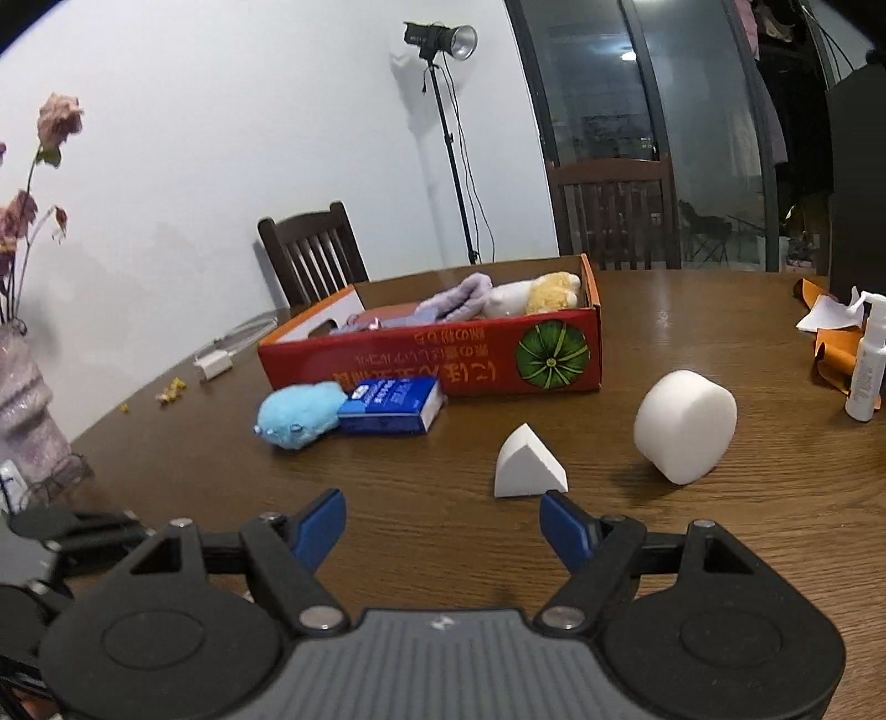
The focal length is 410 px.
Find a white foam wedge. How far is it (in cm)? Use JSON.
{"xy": [526, 463], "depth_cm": 22.1}
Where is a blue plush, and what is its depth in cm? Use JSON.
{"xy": [297, 416], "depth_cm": 32.0}
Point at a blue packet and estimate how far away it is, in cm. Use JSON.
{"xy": [393, 413], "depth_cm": 30.9}
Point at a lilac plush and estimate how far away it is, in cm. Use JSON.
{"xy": [460, 297], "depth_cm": 47.1}
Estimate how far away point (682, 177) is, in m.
1.560
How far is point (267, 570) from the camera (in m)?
0.070
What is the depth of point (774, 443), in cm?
21.0
